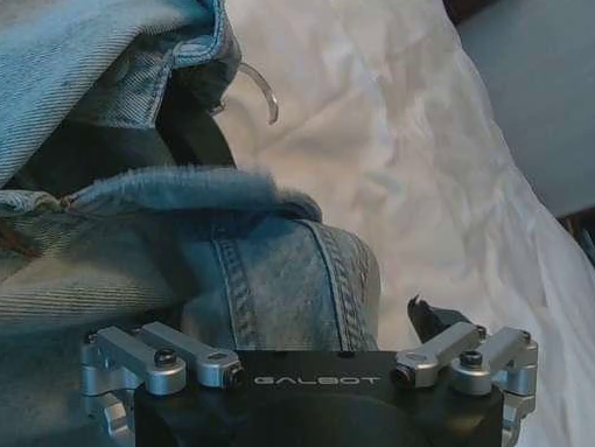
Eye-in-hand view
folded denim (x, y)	(51,75)
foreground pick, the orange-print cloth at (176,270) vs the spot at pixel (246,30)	No orange-print cloth in this image
